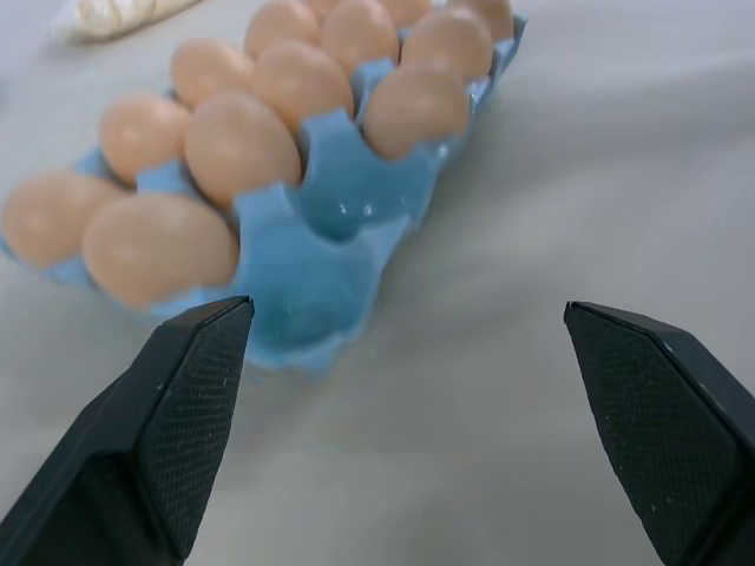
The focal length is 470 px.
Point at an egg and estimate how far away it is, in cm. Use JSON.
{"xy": [156, 247], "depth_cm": 13.1}
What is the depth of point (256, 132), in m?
0.146
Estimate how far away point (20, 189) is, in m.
0.148
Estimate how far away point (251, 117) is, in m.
0.148
